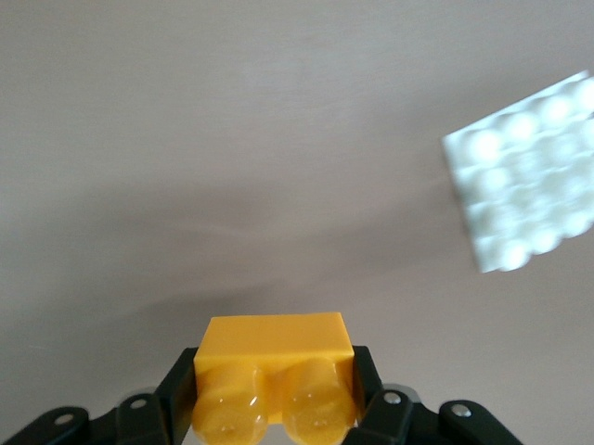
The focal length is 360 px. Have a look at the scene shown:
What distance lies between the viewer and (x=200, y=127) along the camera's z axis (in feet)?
0.795

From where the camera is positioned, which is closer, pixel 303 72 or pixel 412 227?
pixel 303 72

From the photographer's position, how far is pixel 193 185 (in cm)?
25.0

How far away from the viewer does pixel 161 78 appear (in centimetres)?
23.0

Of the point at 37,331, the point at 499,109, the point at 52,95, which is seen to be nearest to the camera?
the point at 52,95

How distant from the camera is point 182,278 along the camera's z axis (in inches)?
10.36

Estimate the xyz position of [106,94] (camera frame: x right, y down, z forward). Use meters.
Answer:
(-0.123, -0.084, 0.226)

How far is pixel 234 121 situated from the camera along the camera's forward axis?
0.246 metres

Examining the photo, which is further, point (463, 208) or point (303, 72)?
point (463, 208)

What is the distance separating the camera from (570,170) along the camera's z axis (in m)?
0.291

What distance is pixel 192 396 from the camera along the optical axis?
0.141 metres

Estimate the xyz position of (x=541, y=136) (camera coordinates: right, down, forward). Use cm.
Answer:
(19.0, -7.1, 28.0)

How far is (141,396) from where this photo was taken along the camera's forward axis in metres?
0.115

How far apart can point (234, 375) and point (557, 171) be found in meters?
0.297

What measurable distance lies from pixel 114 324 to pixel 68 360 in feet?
0.138

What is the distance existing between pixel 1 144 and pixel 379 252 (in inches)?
10.57

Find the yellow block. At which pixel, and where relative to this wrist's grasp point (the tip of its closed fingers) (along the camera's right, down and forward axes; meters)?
[275,372], offset (0.001, -0.006, -0.027)

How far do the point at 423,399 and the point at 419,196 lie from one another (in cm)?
19.5
